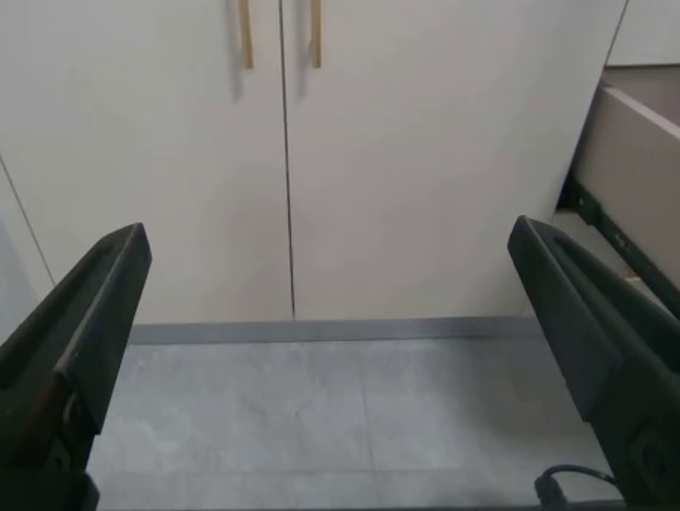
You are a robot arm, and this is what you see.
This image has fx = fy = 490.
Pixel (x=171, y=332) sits 99.0 cm from the camera.
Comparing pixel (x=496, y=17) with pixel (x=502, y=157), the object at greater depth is pixel (x=502, y=157).
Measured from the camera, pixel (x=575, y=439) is 87.5 cm away.
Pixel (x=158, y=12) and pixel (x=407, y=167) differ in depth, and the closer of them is pixel (x=158, y=12).
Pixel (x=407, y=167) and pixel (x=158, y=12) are 39.0 cm apart.
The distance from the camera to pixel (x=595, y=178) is 72.2 cm.
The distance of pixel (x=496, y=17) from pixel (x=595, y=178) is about 27.0 cm.
